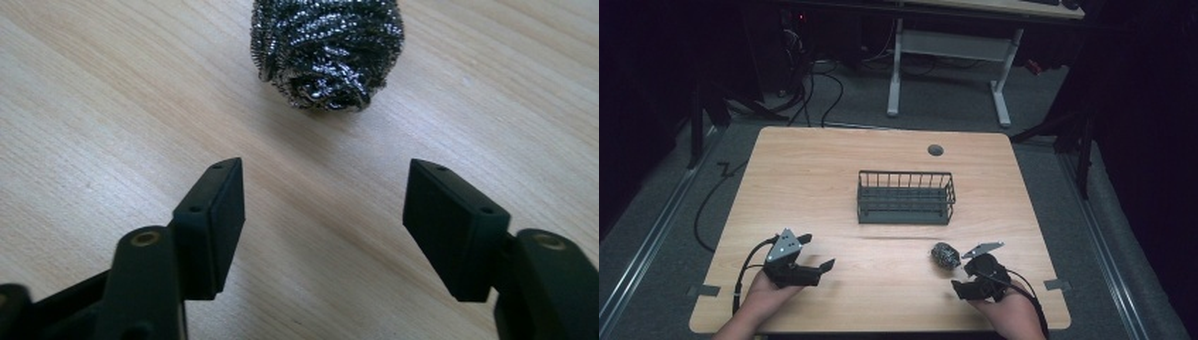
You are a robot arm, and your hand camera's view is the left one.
**Question:** Please tell me the depth of the steel-wool scourer at (x=328, y=49) as seen from the camera. Reply in plain English.
**Answer:** The steel-wool scourer at (x=328, y=49) sits about 9.0 cm away.

**Question:** Please tell me the depth of point (x=143, y=134) as seen from the camera. Reply in plain English.
**Answer:** Point (x=143, y=134) sits about 13.2 cm away.

**Question:** Please tell me the depth of point (x=468, y=107) as seen from the camera. Reply in plain English.
**Answer:** Point (x=468, y=107) sits about 13.6 cm away.

**Question:** Please tell me the depth of point (x=486, y=176) as seen from the camera. Reply in plain English.
**Answer:** Point (x=486, y=176) sits about 13.2 cm away.

**Question:** Please tell me the depth of point (x=86, y=190) as seen from the camera. Reply in plain English.
**Answer:** Point (x=86, y=190) sits about 12.8 cm away.

**Question:** Please tell me the depth of point (x=400, y=230) as seen from the camera. Reply in plain English.
**Answer:** Point (x=400, y=230) sits about 12.9 cm away.

**Question:** Which one is deeper in the image, point (x=218, y=270) or point (x=434, y=145)? Reply in plain English.
**Answer:** The more distant is point (x=434, y=145).

**Question:** What's the distance between the steel-wool scourer at (x=328, y=49) and point (x=486, y=176)? Reply in plain English.
**Answer:** About 9.2 cm apart.

